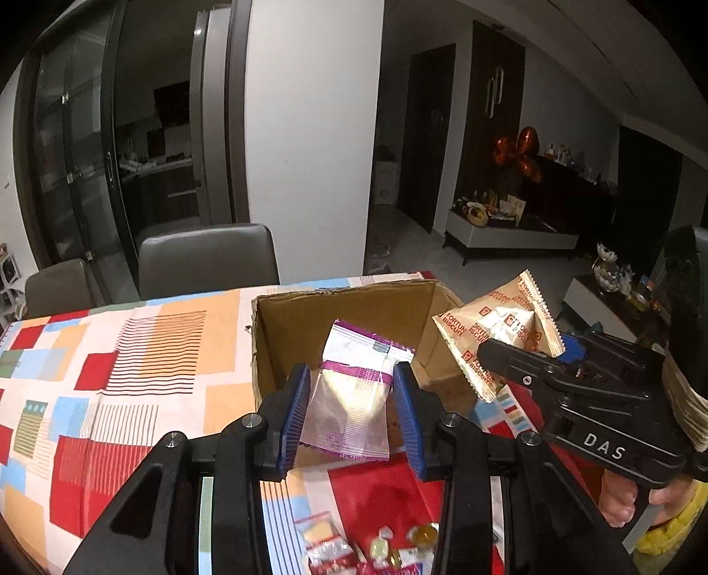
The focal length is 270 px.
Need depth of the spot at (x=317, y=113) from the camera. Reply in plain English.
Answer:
Relative to the camera, the spot at (x=317, y=113) sits at a depth of 39.1 inches.
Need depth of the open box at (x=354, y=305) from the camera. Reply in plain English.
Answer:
Relative to the camera, the open box at (x=354, y=305) sits at a depth of 13.1 inches.
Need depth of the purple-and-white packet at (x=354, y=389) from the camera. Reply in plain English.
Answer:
Relative to the camera, the purple-and-white packet at (x=354, y=389) sits at a depth of 4.6 inches.
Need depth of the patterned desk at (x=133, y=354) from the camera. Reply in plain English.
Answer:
Relative to the camera, the patterned desk at (x=133, y=354) sits at a depth of 15.1 inches.
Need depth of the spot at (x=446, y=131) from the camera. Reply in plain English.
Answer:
Relative to the camera, the spot at (x=446, y=131) sits at a depth of 84.9 inches.
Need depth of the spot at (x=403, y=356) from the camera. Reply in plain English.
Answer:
Relative to the camera, the spot at (x=403, y=356) sits at a depth of 5.2 inches.
